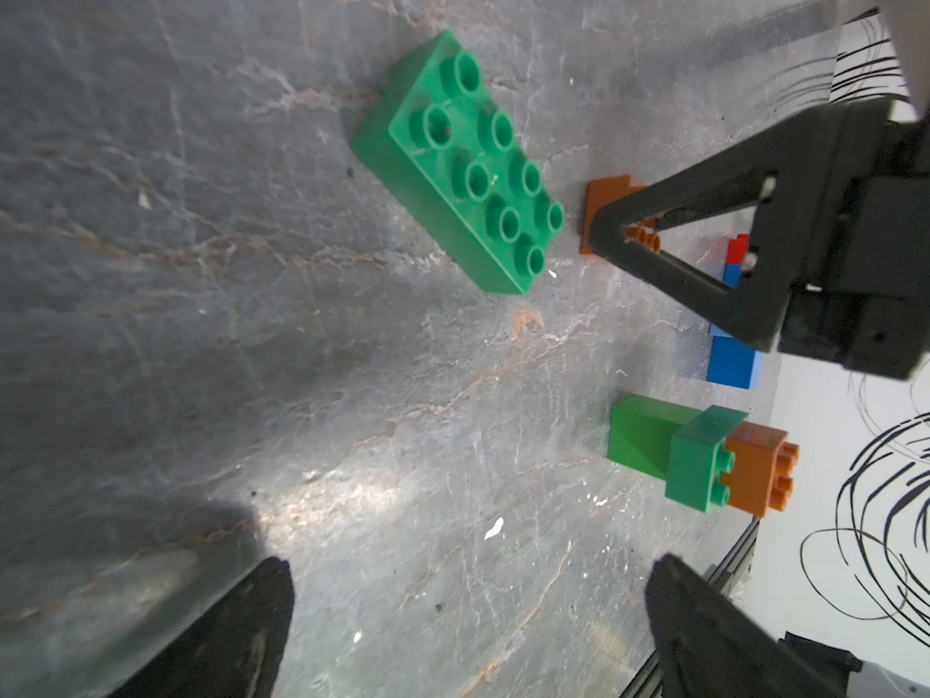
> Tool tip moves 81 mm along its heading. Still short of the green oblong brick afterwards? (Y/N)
N.
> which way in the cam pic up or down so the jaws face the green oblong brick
Up.
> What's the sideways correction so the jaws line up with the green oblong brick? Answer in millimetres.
Left: 3 mm.
